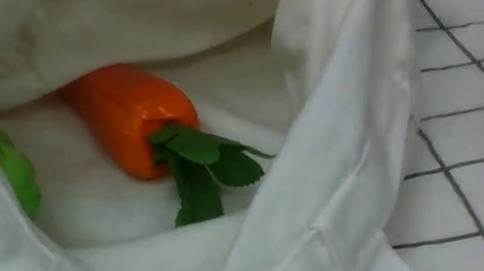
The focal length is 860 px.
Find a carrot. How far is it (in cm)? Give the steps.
Position in the image: (128, 102)
Opposite edges: (100, 145), (169, 82)
Apparent size = sqrt((169 - 100)^2 + (145 - 82)^2) = 93 px
Actual size ≈ 4.0 cm
Distance = focal length * actual size / apparent size = 860 * 4.0 / 93 = 37.0 cm
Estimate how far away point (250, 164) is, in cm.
32.5
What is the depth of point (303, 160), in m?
0.279
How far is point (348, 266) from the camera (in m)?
0.284
